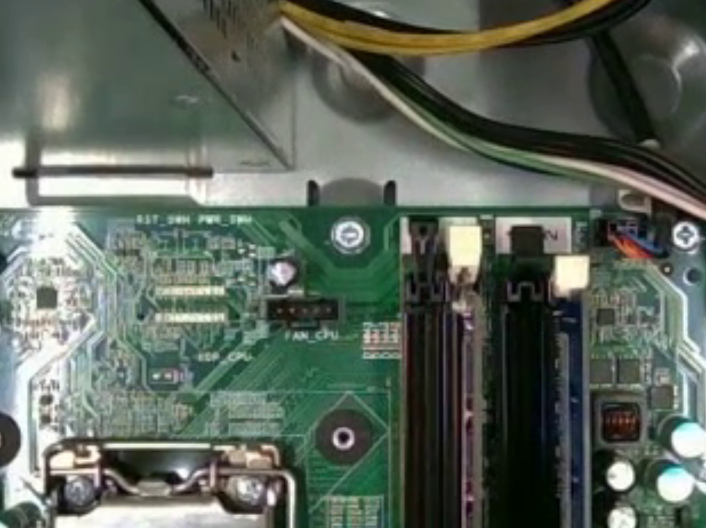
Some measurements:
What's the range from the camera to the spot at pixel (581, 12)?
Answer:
6.1 in.
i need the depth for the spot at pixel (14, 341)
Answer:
7.9 in.
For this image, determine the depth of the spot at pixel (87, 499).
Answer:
7.6 in.
